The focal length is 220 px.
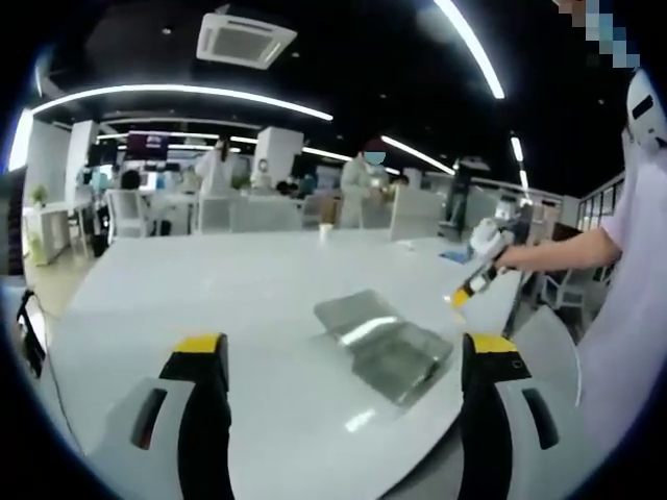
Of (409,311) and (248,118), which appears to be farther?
(248,118)

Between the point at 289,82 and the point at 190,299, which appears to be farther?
the point at 289,82

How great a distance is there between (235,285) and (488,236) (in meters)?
0.63

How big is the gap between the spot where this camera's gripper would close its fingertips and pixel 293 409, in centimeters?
22.2

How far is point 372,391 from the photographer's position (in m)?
0.29

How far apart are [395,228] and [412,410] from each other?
1233mm

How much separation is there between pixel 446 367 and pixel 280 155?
18.108 ft

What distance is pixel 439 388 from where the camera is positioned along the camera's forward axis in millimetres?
290

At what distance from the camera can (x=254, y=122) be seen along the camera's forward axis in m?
4.56

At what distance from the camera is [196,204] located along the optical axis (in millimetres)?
2266

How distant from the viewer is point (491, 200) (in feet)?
15.44

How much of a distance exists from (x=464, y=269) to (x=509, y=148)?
4.50 metres

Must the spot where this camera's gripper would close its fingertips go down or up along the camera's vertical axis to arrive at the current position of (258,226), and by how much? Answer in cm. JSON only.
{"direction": "up", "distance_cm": 13.7}

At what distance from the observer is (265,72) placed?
2.41 meters

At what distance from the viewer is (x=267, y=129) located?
4858mm

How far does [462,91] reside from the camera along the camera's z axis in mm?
2287

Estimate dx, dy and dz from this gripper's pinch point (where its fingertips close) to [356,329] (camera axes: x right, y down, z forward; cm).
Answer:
(3.0, 11.1, 25.7)

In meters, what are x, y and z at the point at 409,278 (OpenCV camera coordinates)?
(0.252, 0.140, 0.797)

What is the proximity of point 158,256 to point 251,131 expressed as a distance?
5765 millimetres

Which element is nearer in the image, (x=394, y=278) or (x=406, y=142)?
(x=394, y=278)

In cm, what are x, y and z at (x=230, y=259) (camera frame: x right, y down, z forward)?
(-40.6, 6.8, 73.9)

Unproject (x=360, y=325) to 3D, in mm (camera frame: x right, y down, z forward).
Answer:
(34, 157, 393)

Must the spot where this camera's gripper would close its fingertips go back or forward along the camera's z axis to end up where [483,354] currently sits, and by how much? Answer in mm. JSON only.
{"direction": "back", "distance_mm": 44}

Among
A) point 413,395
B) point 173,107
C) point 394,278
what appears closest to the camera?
point 413,395

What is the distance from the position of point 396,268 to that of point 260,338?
65.4cm

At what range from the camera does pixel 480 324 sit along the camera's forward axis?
494 millimetres

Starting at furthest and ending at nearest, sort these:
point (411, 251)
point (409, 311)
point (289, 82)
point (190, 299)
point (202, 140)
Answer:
point (202, 140), point (289, 82), point (411, 251), point (409, 311), point (190, 299)
